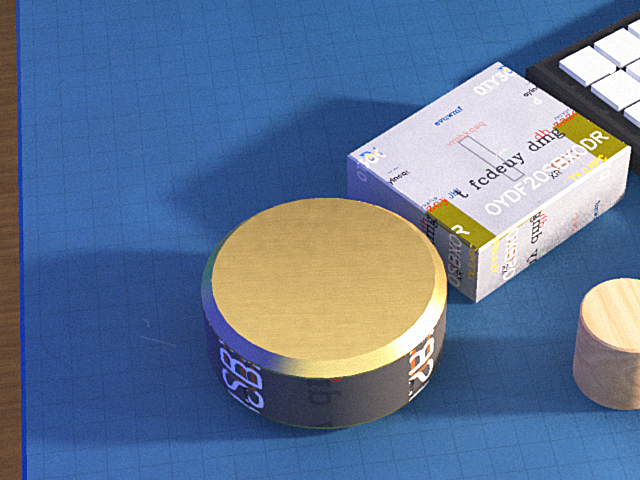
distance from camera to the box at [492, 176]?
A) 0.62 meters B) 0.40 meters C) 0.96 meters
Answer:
A)
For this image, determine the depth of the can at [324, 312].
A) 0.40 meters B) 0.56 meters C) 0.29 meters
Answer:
B)
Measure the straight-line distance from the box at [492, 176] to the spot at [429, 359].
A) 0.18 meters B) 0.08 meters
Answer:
B)
